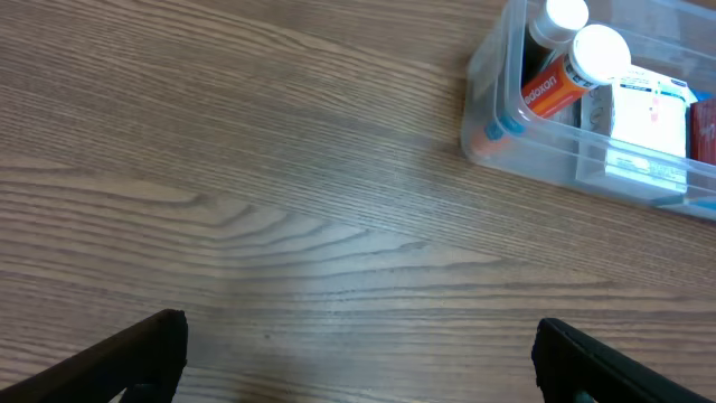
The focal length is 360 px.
Question: The container located at [665, 27] is how far from the camera? Use a full sentence.
Answer: The distance between the camera and the container located at [665, 27] comes out to 28.6 cm.

Question: Say whether the arm needs to shift left or right to align with the container located at [665, 27]. Use a full sentence.
Answer: The container located at [665, 27] is positioned to the gripper's right.

Question: wrist camera vertical offset from the gripper's centerline to the container located at [665, 27]
Use a full sentence.
Answer: In the eye-in-hand camera, the up/down gap between the gripper's aim and the container located at [665, 27] is 7.1 cm up.

